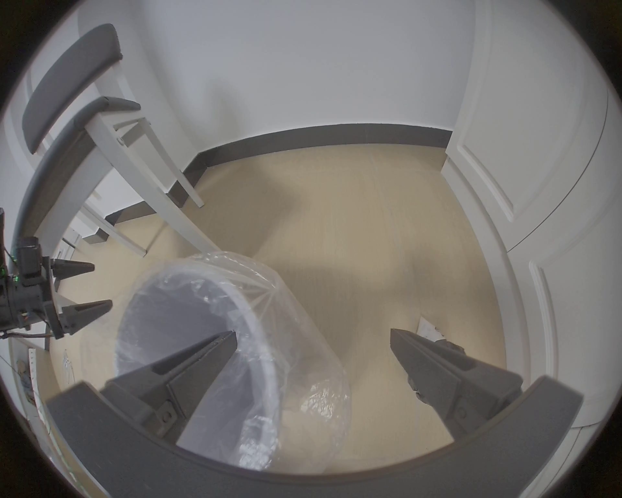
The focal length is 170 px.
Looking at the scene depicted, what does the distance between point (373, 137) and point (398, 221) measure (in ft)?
1.455

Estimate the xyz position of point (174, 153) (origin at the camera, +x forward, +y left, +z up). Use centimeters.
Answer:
(53.8, 59.2, 41.5)

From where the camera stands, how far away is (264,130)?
60.8 centimetres

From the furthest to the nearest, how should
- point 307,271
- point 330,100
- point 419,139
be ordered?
point 419,139
point 330,100
point 307,271

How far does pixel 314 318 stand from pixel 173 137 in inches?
35.02

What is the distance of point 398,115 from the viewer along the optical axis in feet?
1.673

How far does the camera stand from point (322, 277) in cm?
38.1

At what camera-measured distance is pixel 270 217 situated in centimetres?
49.4

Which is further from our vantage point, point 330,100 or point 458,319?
point 330,100

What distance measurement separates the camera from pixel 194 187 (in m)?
0.668

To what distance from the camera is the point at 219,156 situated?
69.8 centimetres

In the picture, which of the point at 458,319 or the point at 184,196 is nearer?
the point at 458,319

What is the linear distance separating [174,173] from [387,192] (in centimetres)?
70.3

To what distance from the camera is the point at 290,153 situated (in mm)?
675

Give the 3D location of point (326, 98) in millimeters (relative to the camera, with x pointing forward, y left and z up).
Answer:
(492, -58, 559)

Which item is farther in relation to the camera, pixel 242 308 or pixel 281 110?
pixel 281 110

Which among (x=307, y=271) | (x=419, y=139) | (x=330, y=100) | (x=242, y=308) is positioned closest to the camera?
(x=242, y=308)

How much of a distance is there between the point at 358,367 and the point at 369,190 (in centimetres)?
48.1

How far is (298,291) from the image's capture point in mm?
372

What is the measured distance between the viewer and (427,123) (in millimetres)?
509

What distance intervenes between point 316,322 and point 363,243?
0.218m

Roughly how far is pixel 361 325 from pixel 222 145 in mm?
888

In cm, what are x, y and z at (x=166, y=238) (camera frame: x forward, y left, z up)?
(53.2, 56.6, 4.3)
